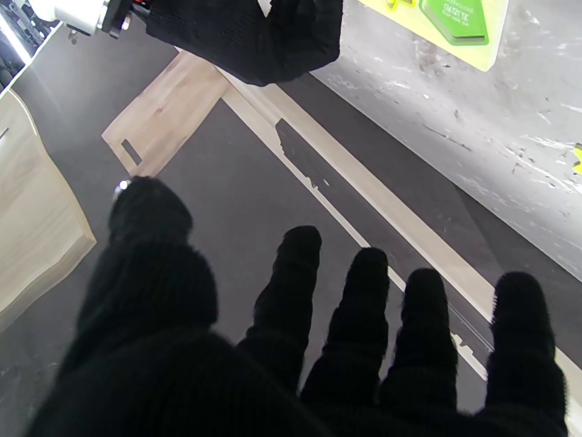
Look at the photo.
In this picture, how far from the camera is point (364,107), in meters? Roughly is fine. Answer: 0.43 meters
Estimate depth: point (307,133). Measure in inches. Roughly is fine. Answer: 22 inches
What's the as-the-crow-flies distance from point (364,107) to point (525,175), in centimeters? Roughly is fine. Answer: 22 centimeters
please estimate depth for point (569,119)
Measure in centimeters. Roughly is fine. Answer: 17 centimeters
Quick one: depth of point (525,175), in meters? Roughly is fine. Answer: 0.26 meters
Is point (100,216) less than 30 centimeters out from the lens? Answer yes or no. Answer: no
